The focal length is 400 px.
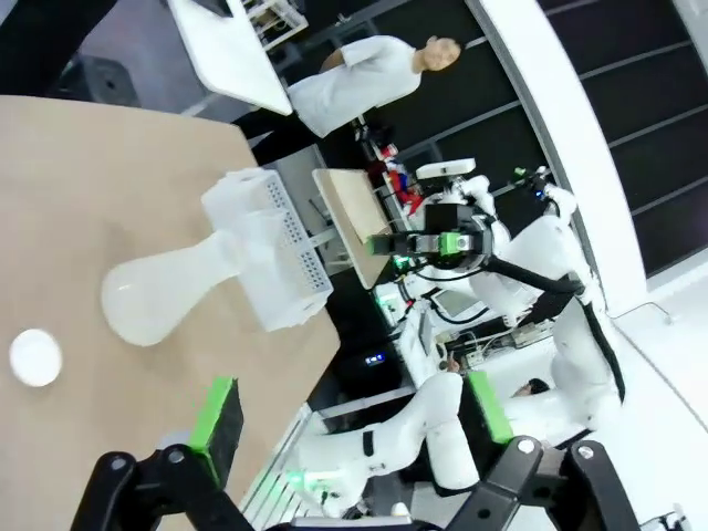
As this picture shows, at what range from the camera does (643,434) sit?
2.27 meters

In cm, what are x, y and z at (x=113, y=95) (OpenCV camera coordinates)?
(-84.1, -62.1, 113.2)

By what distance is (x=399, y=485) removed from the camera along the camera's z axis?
280.8 centimetres

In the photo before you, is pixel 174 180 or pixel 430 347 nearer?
pixel 174 180

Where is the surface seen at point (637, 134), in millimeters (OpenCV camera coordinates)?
(3336, -1619, 3648)

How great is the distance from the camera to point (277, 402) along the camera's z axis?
63.7cm

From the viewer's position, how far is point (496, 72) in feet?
13.68

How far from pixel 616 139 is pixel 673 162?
0.86 metres

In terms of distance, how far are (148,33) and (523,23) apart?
12.730ft

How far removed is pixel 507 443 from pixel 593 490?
32 mm

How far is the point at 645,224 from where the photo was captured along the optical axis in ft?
12.85

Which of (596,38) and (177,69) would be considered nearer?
(177,69)

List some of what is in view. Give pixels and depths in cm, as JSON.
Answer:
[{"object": "small white round cap", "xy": [37, 358], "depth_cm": 28.3}]

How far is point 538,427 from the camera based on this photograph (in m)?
0.67

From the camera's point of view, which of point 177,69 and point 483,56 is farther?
point 483,56

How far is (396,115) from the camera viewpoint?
15.121 feet

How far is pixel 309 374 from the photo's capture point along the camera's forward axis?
2.534 ft

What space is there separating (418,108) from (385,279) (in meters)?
3.11
